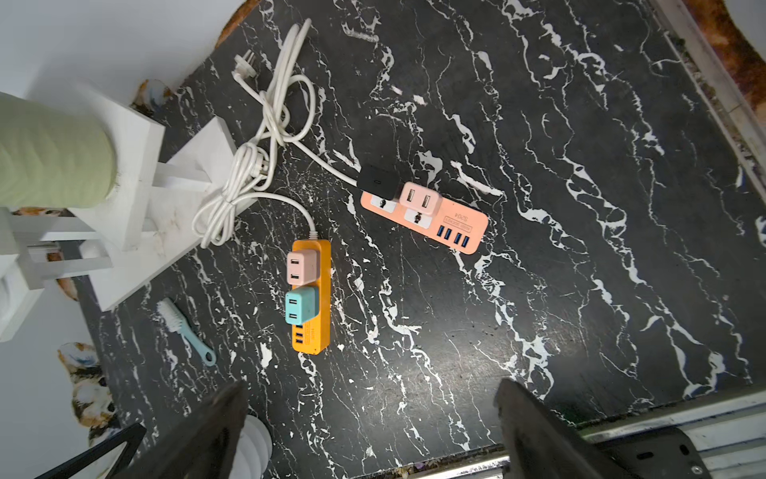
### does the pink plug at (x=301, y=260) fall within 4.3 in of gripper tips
no

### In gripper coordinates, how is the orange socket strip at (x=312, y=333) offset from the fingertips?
3.5 in left, 7.9 in down and 9.3 in forward

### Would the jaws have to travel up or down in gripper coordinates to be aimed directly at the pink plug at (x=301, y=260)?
down

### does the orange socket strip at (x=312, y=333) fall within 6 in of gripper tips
no

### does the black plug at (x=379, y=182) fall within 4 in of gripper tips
no

